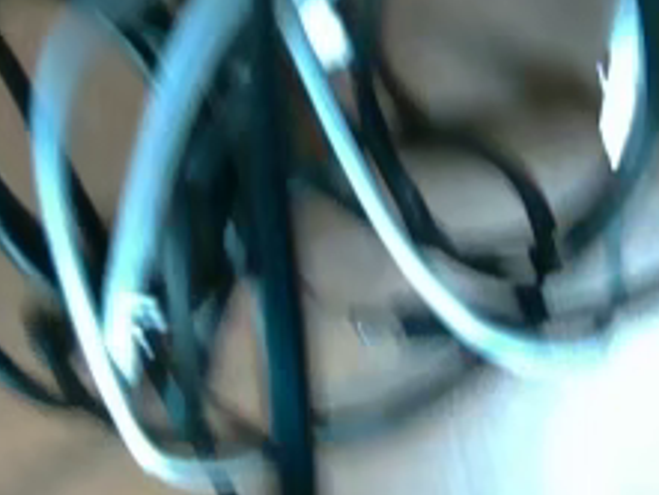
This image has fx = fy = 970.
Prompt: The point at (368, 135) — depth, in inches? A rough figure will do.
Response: 8 inches

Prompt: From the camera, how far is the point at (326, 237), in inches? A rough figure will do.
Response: 9 inches

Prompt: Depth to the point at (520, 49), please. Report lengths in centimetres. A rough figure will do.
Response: 20 centimetres

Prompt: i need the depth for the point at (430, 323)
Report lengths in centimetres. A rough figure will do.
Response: 22 centimetres

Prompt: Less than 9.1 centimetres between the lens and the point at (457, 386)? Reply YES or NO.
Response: NO

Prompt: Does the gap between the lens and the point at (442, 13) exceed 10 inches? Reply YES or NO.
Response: NO

